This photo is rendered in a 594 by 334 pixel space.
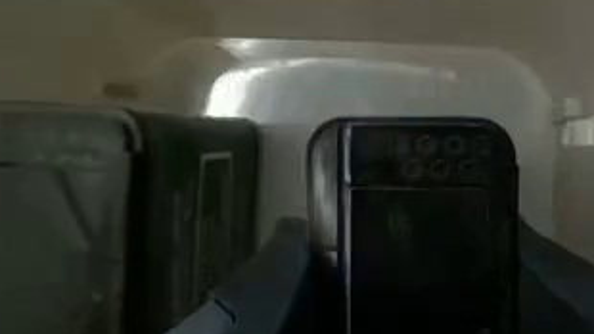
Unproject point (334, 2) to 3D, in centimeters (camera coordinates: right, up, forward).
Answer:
(1.0, 4.5, 16.9)

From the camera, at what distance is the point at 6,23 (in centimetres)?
13.0

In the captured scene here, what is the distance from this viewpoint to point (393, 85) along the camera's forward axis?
174mm

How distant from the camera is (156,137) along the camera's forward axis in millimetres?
112

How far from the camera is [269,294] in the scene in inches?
3.00

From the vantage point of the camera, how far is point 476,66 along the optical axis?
0.559ft

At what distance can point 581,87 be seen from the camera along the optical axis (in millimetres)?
165

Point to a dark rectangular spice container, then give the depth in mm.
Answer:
[416,206], 86 mm

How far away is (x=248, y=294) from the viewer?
0.250ft

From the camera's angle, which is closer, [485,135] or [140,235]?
[485,135]

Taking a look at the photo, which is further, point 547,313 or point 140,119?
point 140,119

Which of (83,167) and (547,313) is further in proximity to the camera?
(83,167)

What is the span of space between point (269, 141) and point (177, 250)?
65mm

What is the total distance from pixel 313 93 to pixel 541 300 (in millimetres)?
112

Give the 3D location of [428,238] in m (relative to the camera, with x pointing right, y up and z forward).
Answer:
(0.018, -0.010, 0.086)

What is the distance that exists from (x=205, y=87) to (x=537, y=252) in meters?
0.120

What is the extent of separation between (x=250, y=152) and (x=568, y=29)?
9.3 cm

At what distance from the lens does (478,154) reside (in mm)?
86
